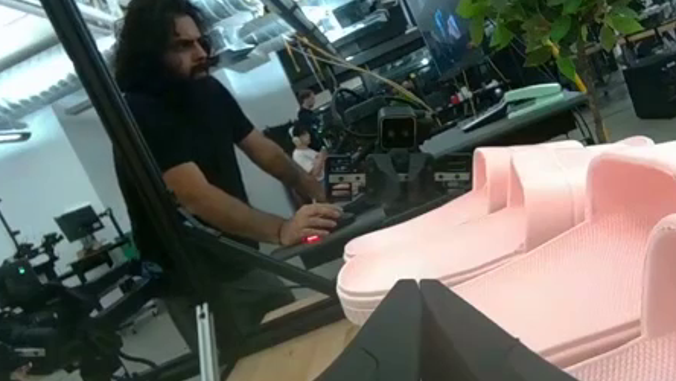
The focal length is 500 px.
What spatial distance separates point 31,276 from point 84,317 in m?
0.105

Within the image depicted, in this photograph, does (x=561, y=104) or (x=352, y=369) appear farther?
(x=561, y=104)

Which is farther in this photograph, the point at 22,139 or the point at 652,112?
the point at 22,139

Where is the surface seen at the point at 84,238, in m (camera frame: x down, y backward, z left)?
(0.502, -5.347, 2.604)

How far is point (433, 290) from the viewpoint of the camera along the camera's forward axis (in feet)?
0.320

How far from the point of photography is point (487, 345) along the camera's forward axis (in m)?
0.072

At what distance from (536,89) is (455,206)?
2.811ft

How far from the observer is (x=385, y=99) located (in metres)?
0.676

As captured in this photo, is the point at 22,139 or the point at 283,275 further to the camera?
the point at 22,139

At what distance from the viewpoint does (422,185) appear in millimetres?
591

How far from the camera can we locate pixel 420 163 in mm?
574

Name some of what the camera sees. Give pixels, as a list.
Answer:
- person (198, 116)

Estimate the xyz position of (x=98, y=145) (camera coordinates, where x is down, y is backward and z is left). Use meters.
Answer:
(-0.462, -5.428, 2.486)

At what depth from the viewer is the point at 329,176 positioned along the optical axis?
0.624 metres

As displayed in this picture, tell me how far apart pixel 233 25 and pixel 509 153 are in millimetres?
5349

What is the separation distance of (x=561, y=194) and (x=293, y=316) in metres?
0.676

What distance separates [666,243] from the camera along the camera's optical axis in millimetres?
122

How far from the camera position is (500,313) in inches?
7.47
